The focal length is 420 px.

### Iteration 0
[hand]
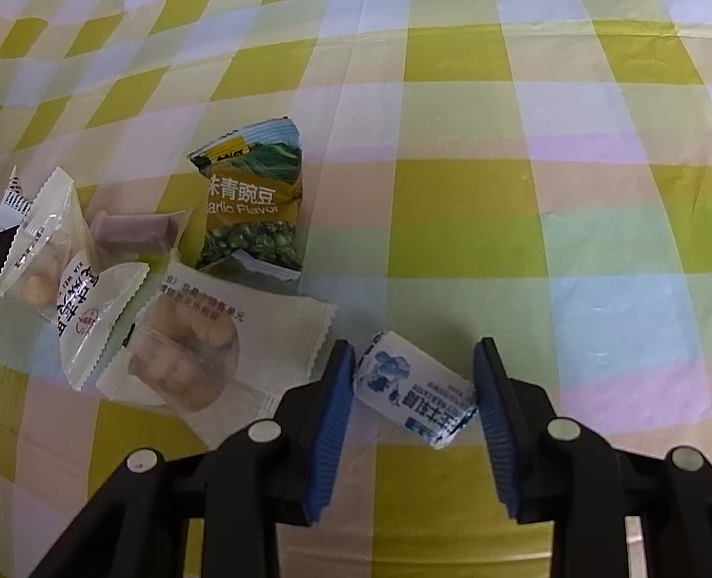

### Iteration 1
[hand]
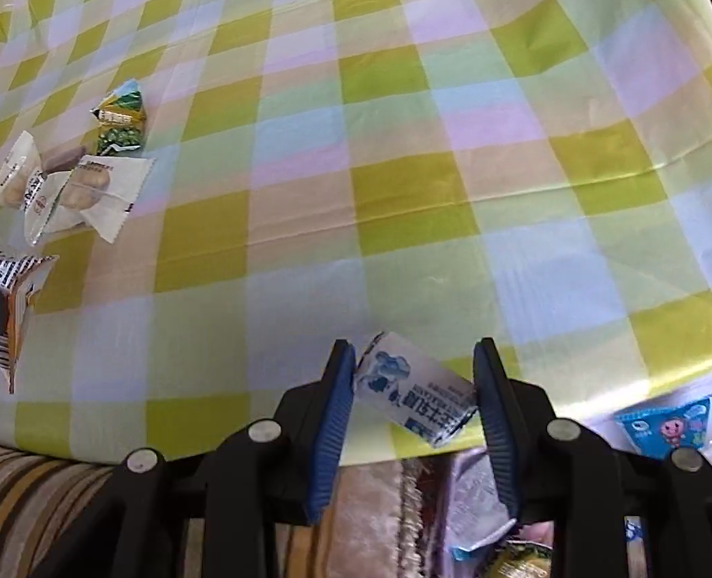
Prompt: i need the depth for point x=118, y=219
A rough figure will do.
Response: 23 cm.

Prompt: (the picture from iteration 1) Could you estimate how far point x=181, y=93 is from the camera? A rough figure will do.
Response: 28 cm.

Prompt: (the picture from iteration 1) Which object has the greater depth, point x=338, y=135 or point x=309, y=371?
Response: Point x=338, y=135.

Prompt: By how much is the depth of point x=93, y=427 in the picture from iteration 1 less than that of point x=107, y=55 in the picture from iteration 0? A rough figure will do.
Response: 10 cm.

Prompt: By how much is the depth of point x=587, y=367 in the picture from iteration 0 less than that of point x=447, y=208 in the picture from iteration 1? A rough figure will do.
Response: 8 cm.

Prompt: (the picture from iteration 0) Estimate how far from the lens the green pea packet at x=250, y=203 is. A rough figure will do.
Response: 14 cm.

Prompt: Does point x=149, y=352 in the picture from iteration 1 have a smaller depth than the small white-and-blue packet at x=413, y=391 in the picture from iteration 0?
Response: No.

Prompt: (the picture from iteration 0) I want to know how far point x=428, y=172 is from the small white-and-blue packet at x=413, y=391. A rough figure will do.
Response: 9 cm.

